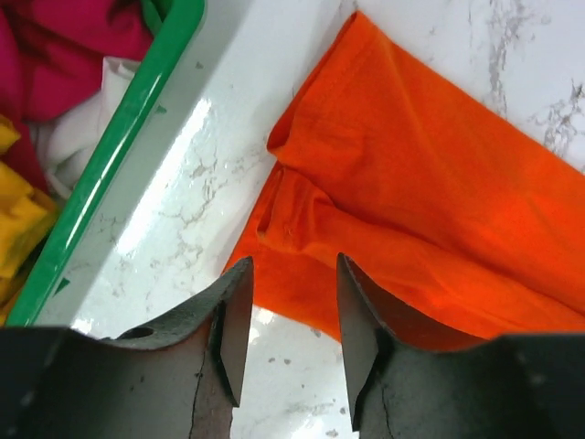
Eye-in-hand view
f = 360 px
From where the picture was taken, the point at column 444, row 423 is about 47mm away.
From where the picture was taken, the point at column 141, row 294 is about 243mm away.
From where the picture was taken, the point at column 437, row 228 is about 248mm away.
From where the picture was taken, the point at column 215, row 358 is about 79mm away.
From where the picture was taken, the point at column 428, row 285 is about 246mm away.
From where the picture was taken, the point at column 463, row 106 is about 225mm away.
